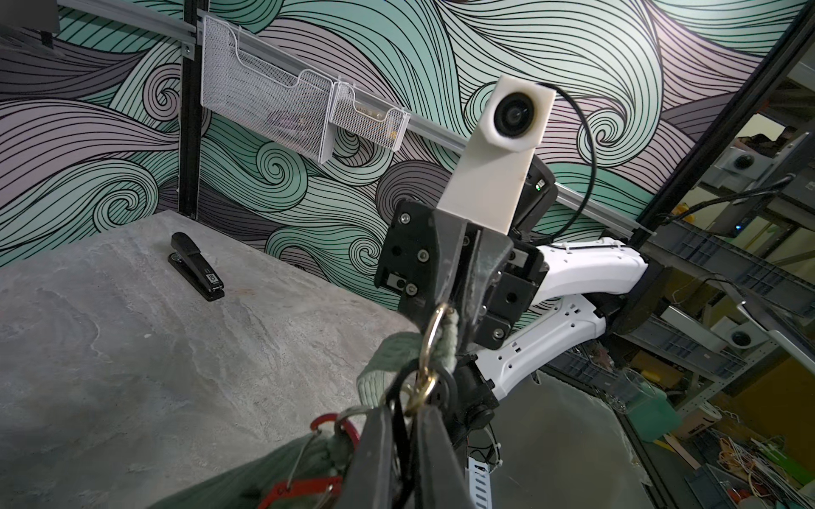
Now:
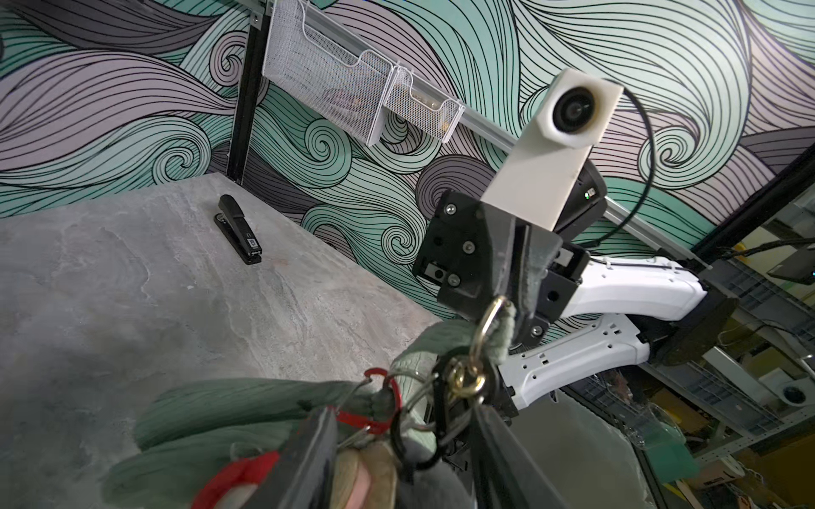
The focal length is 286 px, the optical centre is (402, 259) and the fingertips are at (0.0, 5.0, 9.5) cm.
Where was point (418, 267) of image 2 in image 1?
[379, 279]
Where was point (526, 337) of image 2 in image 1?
[479, 340]
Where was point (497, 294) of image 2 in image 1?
[439, 303]
